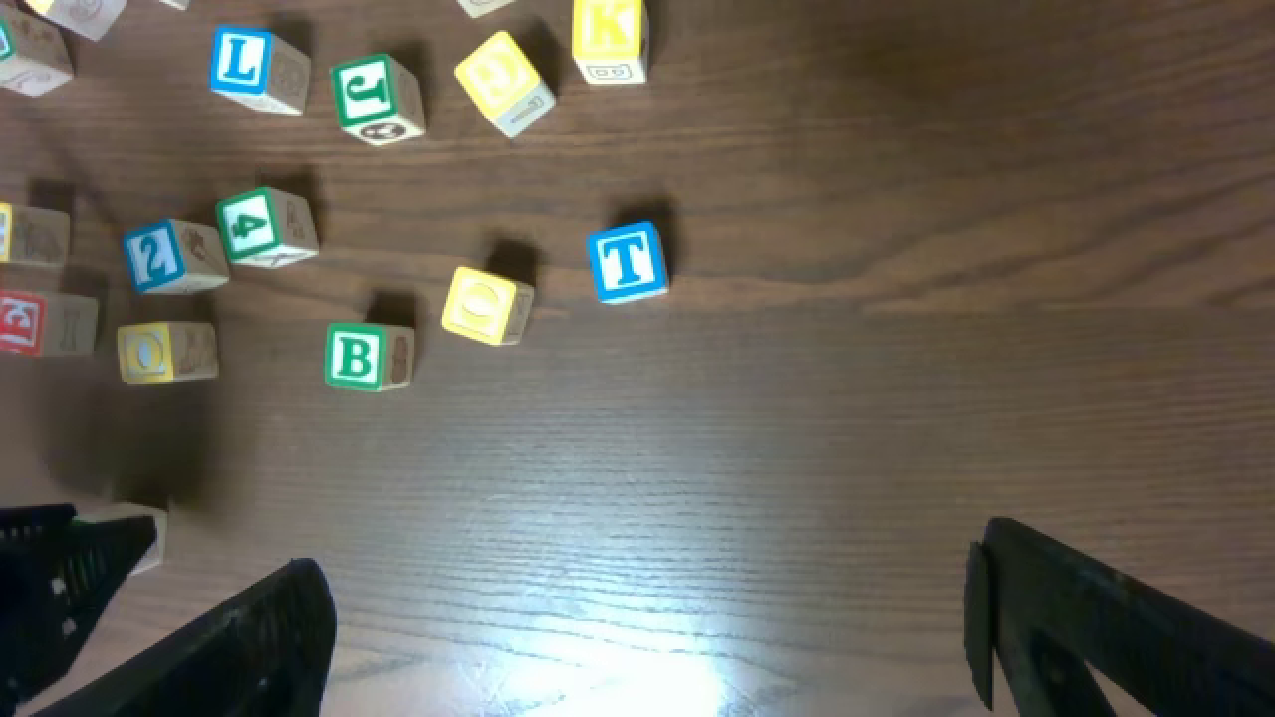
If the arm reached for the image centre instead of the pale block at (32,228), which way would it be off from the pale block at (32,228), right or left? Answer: right
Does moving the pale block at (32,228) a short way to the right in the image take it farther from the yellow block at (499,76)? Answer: no
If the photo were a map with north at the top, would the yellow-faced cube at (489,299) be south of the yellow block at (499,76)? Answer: yes
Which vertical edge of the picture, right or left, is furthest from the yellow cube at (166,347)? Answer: right
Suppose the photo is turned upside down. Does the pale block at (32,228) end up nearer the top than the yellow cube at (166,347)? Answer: no
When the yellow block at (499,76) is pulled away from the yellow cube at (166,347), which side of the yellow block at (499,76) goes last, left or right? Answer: left
